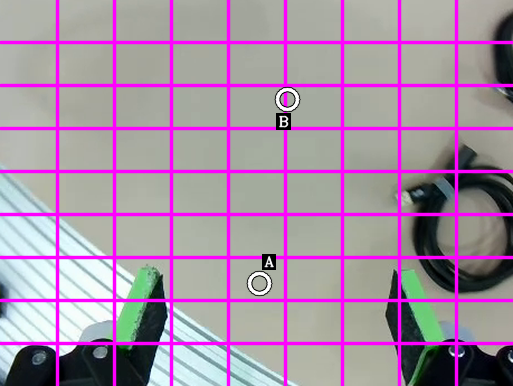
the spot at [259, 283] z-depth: 0.386 meters
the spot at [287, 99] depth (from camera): 0.375 meters
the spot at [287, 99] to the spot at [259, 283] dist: 0.178 meters
